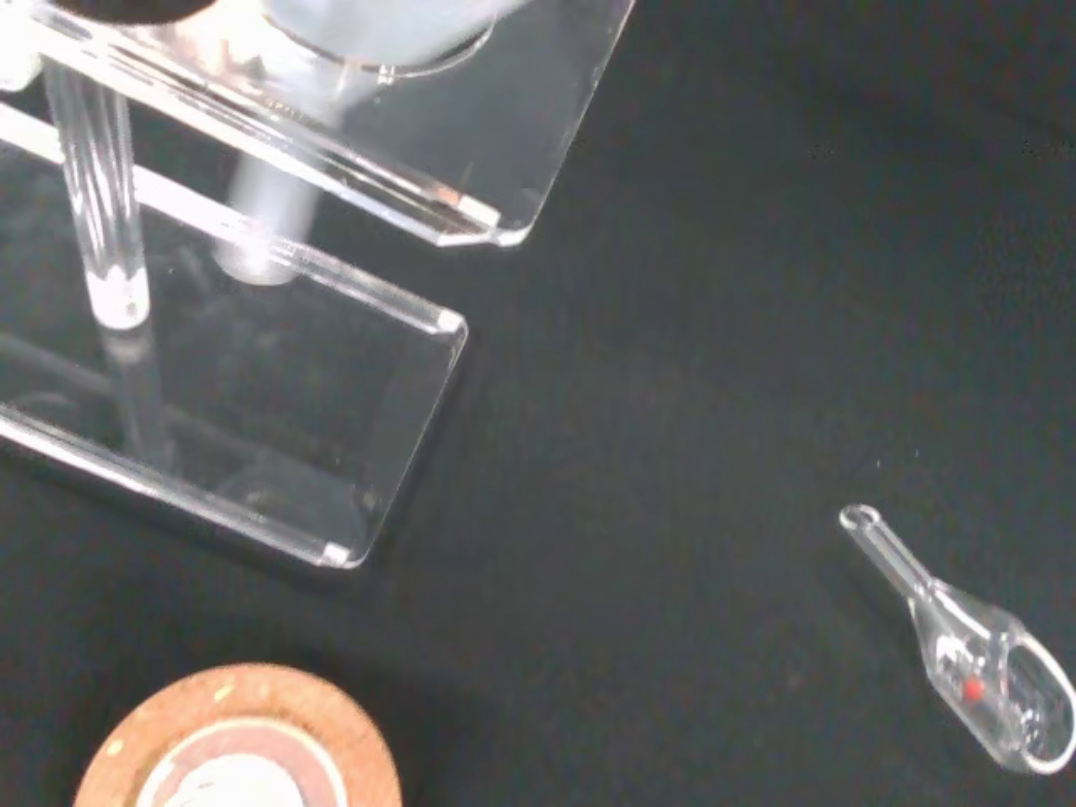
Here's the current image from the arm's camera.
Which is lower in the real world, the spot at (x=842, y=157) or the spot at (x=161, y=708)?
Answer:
It's the spot at (x=842, y=157).
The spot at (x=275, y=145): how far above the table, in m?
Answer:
Its height is 0.170 m.
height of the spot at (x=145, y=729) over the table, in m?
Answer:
Its height is 0.026 m.
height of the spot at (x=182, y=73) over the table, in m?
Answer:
Its height is 0.172 m.
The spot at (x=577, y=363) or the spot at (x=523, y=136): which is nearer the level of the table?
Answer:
It's the spot at (x=577, y=363).
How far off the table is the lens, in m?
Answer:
It's 0.309 m up.
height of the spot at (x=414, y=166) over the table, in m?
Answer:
It's 0.175 m up.
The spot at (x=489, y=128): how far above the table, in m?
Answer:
Its height is 0.176 m.
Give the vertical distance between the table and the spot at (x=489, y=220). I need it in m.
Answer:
It's 0.176 m up.
